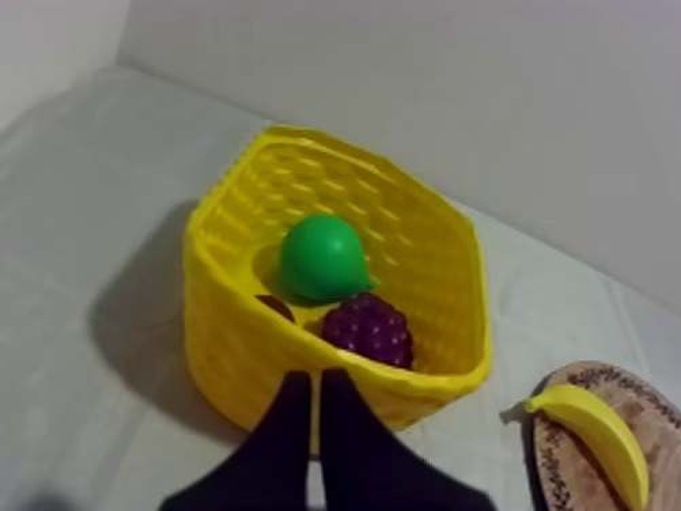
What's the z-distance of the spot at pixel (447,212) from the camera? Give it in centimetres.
41 cm
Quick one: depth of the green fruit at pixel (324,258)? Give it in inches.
15 in
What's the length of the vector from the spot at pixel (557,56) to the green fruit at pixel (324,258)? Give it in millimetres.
384 mm
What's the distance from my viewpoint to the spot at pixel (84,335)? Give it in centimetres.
32 cm
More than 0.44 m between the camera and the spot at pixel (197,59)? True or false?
true
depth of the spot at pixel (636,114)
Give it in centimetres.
55 cm
